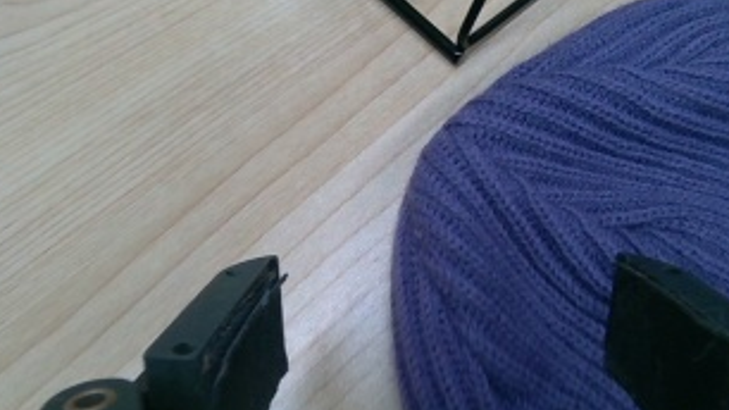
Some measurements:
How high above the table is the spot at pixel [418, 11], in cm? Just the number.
0.0
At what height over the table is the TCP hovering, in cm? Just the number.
3.0
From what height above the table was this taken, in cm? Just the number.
14.1
